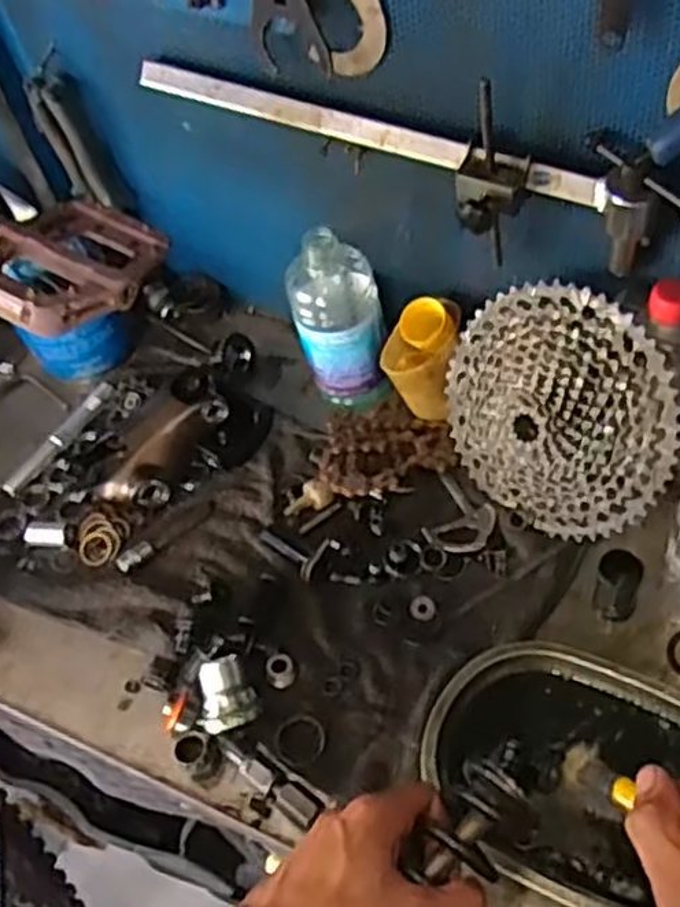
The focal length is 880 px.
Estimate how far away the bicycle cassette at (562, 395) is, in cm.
66.7
